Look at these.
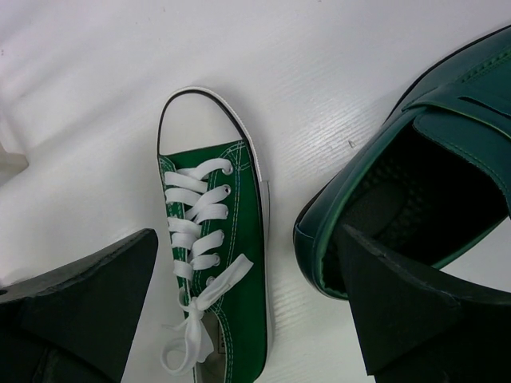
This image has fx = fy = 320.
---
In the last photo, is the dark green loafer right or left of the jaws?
right
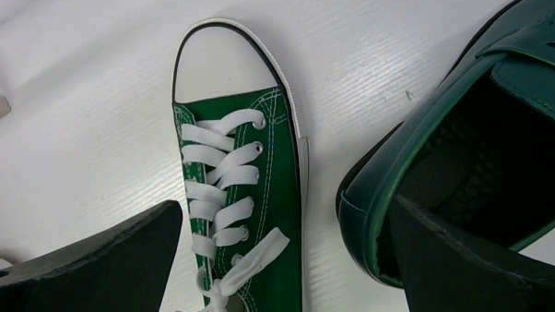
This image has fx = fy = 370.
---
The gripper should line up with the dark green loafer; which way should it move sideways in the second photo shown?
right
